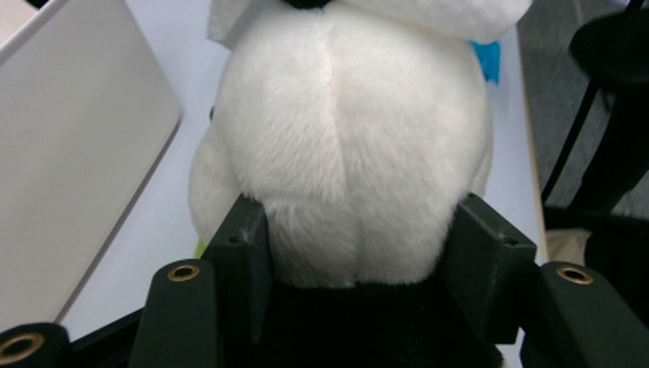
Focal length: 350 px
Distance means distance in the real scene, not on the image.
<question>What's the straight distance from pixel (426, 121) over to pixel (468, 159)?</question>
<answer>Around 1.6 cm.</answer>
<question>How far is pixel (39, 270) from where the picture was taken?</question>
<answer>Around 22.0 cm.</answer>
<question>Distance from pixel (39, 270) to pixel (105, 225)?</question>
<answer>Around 5.2 cm.</answer>
<question>Next, the distance between pixel (640, 49) and pixel (346, 44).</question>
<answer>Around 34.4 cm.</answer>
<question>distance from camera to pixel (105, 225)?</question>
<answer>Around 26.5 cm.</answer>
<question>Give the depth of pixel (468, 159) relative to the camera.</question>
<answer>Around 9.1 cm.</answer>
<question>From this vantage point, how far off is pixel (346, 44)?</question>
<answer>Around 8.8 cm.</answer>
